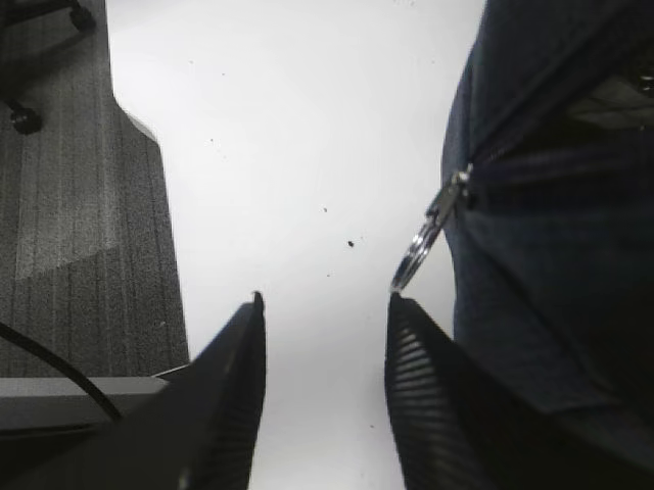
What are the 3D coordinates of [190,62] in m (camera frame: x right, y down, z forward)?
(-0.091, -0.107, 0.331)

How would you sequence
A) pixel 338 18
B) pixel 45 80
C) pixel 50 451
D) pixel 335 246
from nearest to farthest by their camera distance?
1. pixel 335 246
2. pixel 338 18
3. pixel 50 451
4. pixel 45 80

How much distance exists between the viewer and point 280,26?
331mm

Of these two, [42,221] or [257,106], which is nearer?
[257,106]

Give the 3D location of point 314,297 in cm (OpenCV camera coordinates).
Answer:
(-0.7, 3.3, 22.9)

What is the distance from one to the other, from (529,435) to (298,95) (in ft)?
0.84

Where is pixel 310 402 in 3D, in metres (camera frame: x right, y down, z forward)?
(-0.008, 0.072, 0.205)

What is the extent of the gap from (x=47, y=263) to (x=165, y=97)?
1037mm

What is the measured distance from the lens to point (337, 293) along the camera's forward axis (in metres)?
0.23

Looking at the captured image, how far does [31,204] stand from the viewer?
4.219 ft

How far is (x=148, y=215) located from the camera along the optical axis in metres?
1.18

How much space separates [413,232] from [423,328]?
139mm

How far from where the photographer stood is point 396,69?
291 mm

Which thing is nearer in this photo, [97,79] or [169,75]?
[169,75]

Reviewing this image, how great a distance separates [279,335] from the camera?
0.22 metres

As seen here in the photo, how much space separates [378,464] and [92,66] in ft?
5.29

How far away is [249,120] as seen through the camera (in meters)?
0.29

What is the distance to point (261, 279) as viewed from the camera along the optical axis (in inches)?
9.44

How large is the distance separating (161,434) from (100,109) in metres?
1.51

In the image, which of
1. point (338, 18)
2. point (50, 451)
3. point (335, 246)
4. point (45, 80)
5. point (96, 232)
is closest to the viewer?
point (335, 246)

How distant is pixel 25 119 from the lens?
1.41 metres

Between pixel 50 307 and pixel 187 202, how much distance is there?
1.02m

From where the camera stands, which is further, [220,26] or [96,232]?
[96,232]
